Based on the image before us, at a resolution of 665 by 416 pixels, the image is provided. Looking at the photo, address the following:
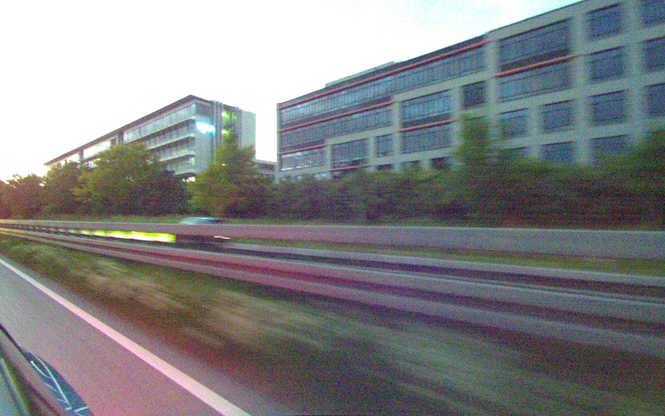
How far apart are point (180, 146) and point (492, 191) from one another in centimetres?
6333

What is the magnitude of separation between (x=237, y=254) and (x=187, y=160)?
60098 mm

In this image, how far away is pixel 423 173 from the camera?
29.1 m

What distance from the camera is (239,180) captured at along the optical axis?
36.8 metres

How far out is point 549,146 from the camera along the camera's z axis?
30.5 meters

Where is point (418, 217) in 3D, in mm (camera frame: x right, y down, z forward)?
(7148, 838, 26929)

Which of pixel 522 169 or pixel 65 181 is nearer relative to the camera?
pixel 522 169

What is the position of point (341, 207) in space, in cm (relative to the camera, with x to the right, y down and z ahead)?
(132, 7, 3215)

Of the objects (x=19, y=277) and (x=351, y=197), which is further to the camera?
(x=351, y=197)

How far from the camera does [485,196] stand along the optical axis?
21090 millimetres

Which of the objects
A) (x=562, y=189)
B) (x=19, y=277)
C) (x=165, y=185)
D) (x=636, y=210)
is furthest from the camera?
(x=165, y=185)

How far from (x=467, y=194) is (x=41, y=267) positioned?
68.1 ft

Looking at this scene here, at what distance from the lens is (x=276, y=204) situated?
37.1 m

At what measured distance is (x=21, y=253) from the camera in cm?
1130

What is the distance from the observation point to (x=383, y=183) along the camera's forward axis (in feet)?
97.8

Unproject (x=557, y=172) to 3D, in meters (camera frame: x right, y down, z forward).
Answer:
(14.91, -2.15, 22.39)

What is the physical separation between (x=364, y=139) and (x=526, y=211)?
2304 centimetres

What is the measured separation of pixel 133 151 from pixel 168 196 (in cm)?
1234

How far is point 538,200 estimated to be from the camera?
22335 mm

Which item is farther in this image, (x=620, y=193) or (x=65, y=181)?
(x=65, y=181)

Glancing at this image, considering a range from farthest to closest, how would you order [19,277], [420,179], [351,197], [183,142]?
[183,142]
[351,197]
[420,179]
[19,277]

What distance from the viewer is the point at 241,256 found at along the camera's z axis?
1241 cm

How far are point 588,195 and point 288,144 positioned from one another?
125 ft
